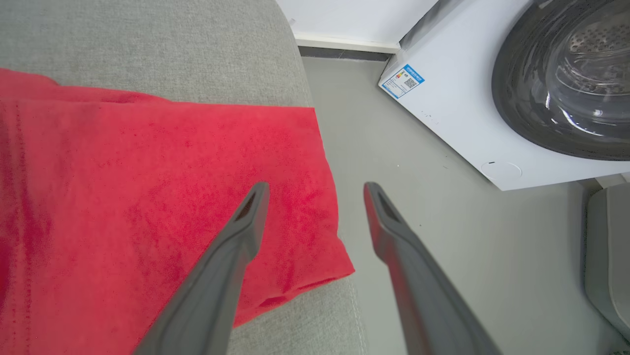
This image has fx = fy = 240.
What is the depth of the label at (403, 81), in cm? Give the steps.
Real size ≈ 9.2 cm
Edge pixels: (389, 92), (416, 72)
Size in the image = √((416 - 389)² + (92 - 72)²) = 34 px
Depth = focal length · real size / size in the image = 240 · 9.2 / 34 = 64.9 cm
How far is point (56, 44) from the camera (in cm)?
14.7
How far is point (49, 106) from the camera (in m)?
0.116
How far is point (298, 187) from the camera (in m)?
0.162
